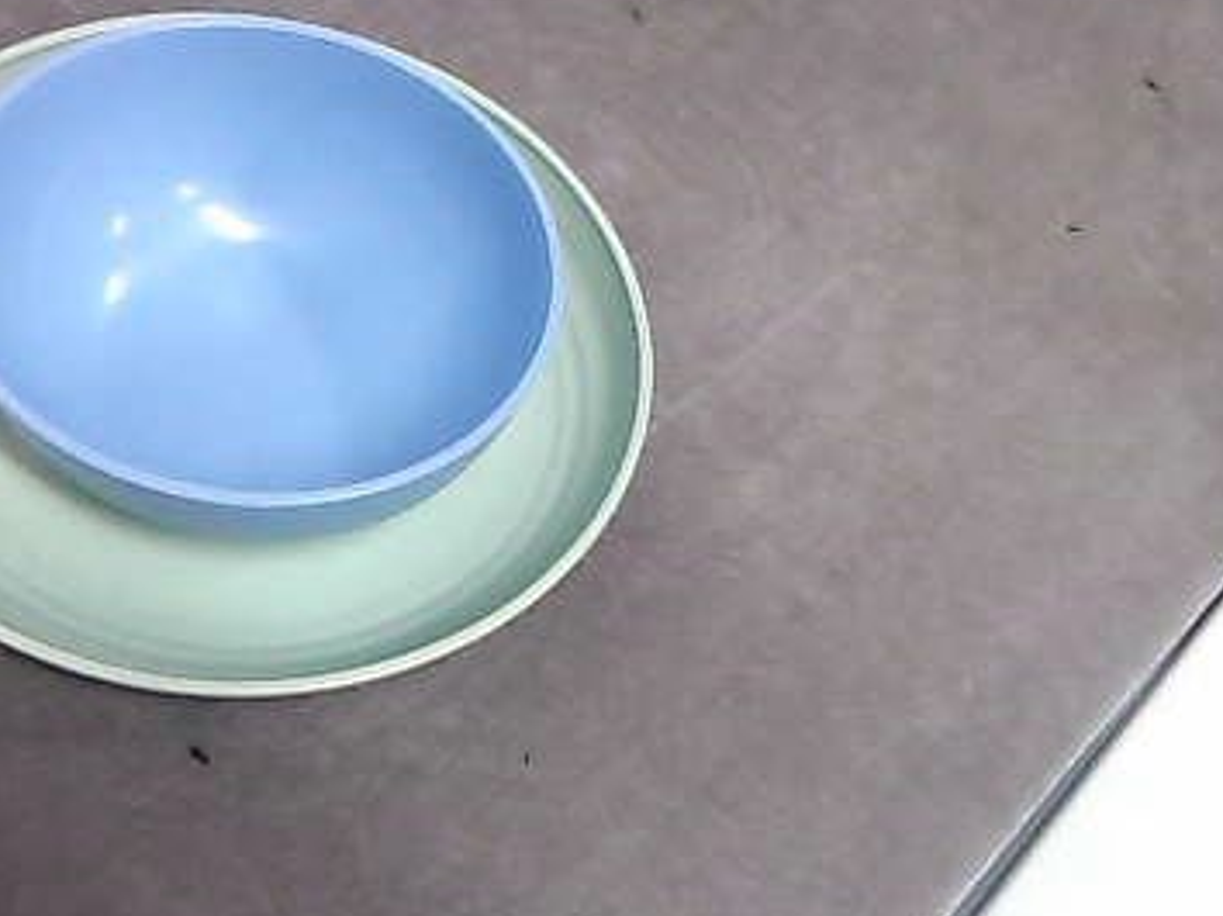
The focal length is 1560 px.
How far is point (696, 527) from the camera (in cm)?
42.2
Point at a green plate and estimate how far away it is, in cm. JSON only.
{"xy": [115, 599], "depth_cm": 36.3}
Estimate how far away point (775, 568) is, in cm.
42.2
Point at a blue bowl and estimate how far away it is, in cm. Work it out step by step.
Pixel: (247, 260)
Edge pixels: (45, 66), (450, 471)
Size in pixels = √((450 - 45)² + (471 - 66)²) = 573 px
Actual size ≈ 13.8 cm
Distance = focal length · actual size / size in pixels = 1560 · 13.8 / 573 = 37.6 cm
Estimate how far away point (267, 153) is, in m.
0.41
